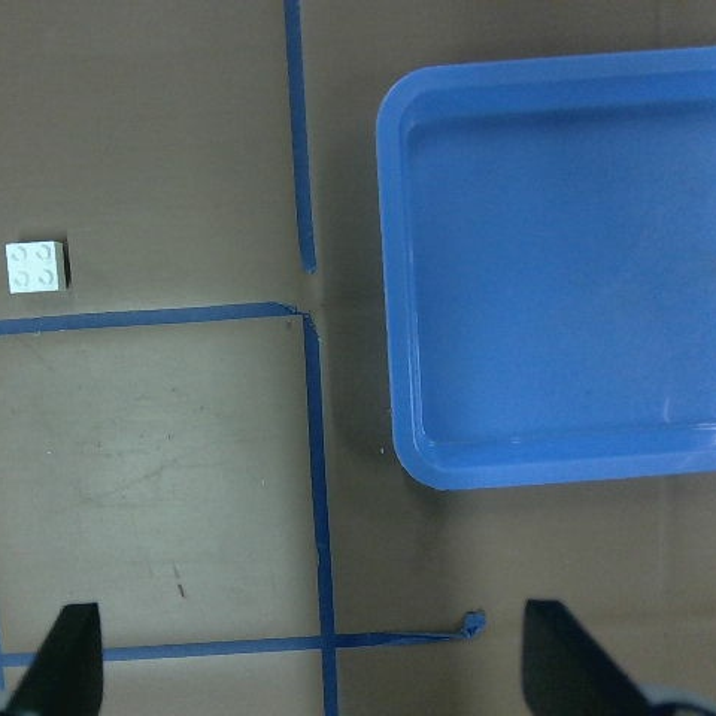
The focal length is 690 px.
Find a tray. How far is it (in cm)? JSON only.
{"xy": [558, 193], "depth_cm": 45.8}
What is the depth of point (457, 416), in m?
0.475
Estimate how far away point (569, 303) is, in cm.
46.6
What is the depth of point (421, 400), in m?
0.473
